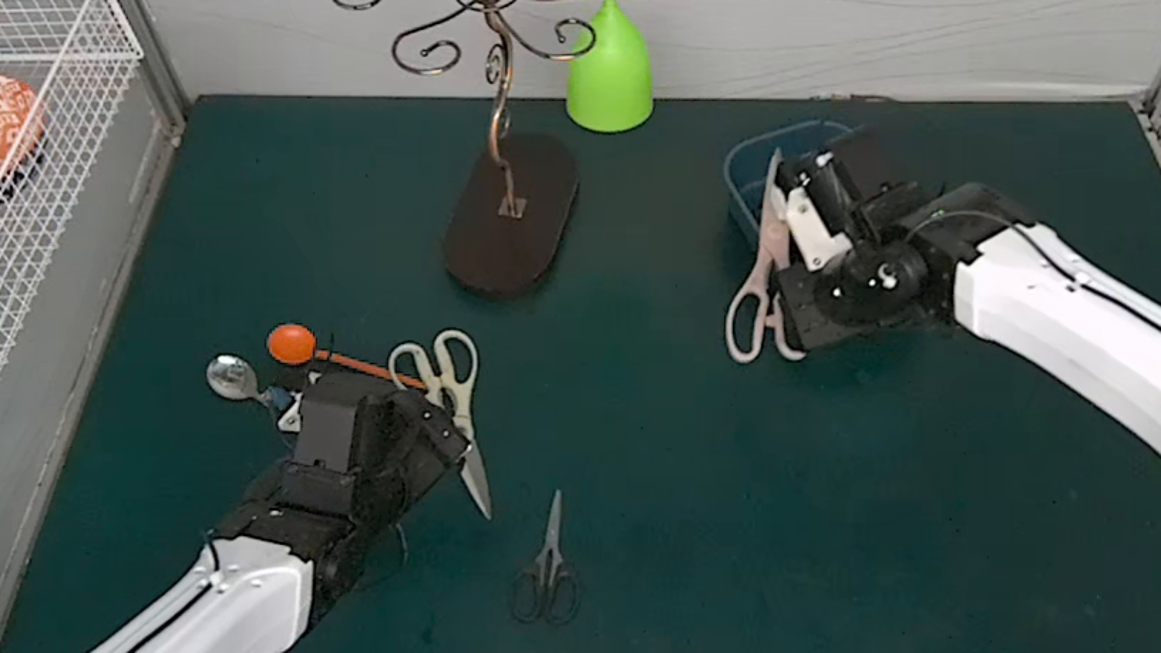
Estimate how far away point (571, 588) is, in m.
0.868
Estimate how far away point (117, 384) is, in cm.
100.6
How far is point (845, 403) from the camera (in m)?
0.999
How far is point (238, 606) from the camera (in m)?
0.558
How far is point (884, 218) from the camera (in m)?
0.688
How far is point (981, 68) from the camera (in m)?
1.227
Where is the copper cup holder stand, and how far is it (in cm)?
(510, 229), 110.8 cm
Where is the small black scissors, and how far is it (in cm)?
(544, 586), 87.2 cm
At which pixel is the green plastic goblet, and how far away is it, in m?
(611, 66), 0.945 m
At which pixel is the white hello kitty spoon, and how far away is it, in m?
(232, 377), 0.988 m
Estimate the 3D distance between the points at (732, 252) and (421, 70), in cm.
45.0
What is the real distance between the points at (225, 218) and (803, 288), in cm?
66.1
